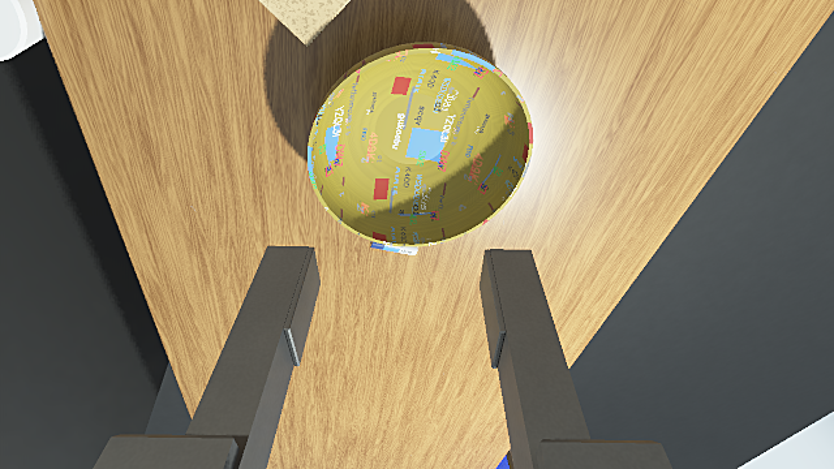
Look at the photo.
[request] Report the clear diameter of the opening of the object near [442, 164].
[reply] 21.8 centimeters
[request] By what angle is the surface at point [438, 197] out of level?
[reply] 36°
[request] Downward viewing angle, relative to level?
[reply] 47°
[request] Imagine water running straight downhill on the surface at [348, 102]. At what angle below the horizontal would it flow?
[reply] 35°
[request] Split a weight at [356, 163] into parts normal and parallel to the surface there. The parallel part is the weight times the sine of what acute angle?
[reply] 30°
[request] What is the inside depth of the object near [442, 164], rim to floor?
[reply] 7.1 centimeters
